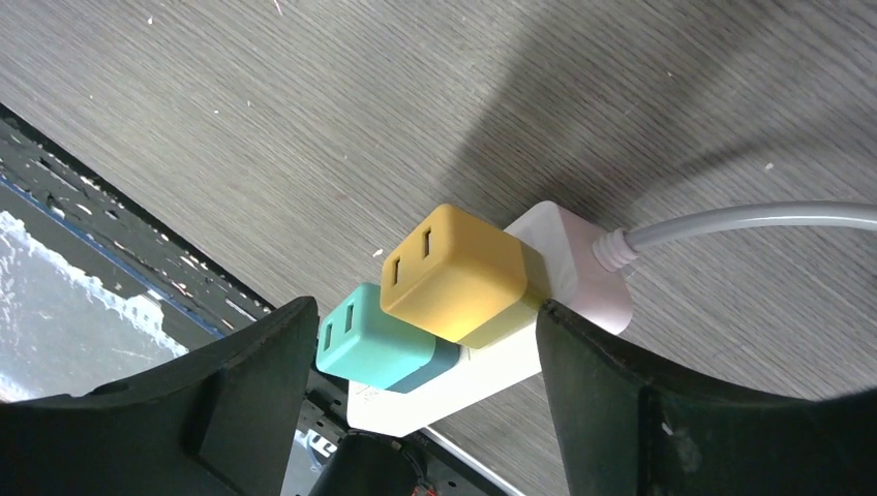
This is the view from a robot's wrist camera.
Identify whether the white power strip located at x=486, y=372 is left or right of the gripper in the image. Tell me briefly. Looks like right.
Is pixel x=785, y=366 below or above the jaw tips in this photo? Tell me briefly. In the photo, pixel x=785, y=366 is below the jaw tips.
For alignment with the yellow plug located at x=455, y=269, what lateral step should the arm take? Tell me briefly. 0.4 inches right, roughly.
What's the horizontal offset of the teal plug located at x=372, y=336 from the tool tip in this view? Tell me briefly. For the teal plug located at x=372, y=336: 0.7 inches left.
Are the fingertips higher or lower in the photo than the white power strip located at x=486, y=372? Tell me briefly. The fingertips are higher in the photo.
